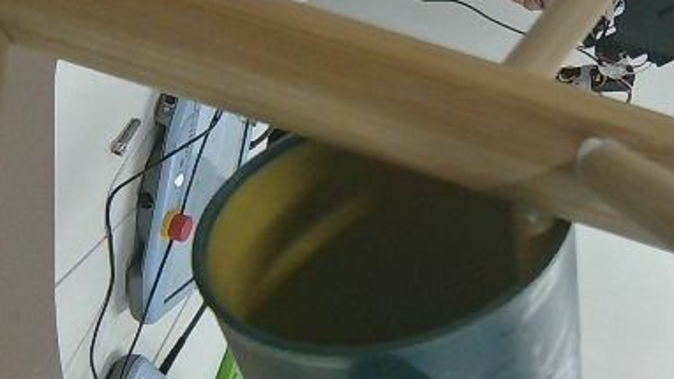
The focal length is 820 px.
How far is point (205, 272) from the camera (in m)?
0.159
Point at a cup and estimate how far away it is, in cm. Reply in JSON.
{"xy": [411, 362], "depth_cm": 12.6}
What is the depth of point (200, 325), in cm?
116.8
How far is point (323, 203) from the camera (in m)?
0.184
